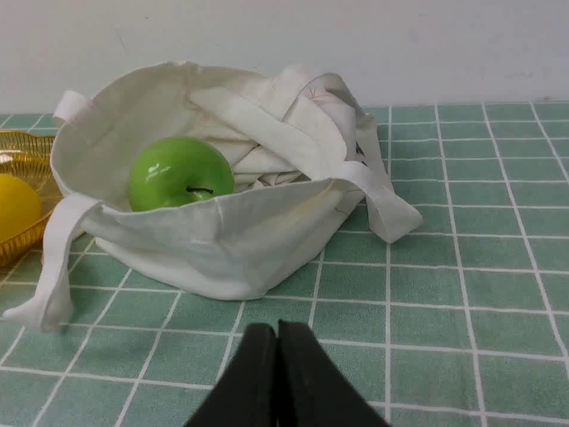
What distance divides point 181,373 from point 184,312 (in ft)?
0.17

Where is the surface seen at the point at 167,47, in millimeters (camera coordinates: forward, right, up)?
(609, -133, 190)

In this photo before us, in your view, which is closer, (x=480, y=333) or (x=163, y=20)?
(x=480, y=333)

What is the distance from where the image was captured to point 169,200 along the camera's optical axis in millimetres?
382

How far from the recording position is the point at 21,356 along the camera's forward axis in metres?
0.34

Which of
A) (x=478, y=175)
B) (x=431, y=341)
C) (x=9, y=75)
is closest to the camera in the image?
(x=431, y=341)

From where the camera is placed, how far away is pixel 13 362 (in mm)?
332

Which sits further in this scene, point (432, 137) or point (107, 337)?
point (432, 137)

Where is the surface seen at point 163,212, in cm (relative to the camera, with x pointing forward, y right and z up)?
(29.9, -6.8, 0.1)

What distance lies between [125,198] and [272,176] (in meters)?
0.13

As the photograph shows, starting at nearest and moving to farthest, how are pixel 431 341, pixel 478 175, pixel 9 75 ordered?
pixel 431 341
pixel 478 175
pixel 9 75

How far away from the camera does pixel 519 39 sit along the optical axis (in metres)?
0.56

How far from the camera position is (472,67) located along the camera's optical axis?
588mm

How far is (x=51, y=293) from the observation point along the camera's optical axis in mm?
320

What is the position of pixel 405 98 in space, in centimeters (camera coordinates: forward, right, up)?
(61.7, 13.5, 12.9)

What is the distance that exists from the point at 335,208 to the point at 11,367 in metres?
0.23

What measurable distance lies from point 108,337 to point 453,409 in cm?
21.2

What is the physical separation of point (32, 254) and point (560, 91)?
54.7cm

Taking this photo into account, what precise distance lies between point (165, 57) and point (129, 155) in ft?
0.76

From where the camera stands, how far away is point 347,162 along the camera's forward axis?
356 mm

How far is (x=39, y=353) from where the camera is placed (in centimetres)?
33.6

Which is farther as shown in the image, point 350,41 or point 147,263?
point 350,41

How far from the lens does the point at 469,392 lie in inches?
11.82
